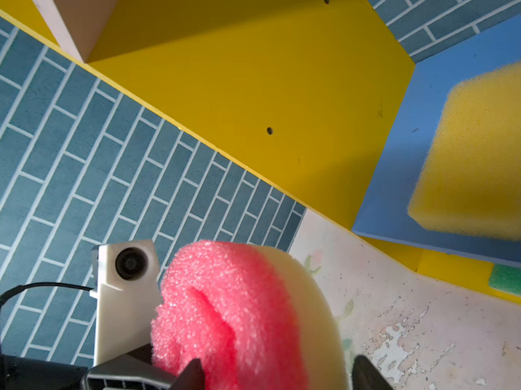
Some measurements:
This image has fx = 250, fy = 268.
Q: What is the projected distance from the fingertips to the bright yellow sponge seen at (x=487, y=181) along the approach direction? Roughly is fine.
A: Still 0.09 m.
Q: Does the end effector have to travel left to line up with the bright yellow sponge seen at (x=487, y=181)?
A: no
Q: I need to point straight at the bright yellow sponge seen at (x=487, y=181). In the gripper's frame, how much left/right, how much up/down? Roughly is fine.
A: Go 0.13 m to the right and 0.04 m up.
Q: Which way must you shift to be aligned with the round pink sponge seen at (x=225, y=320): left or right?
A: My answer: left.
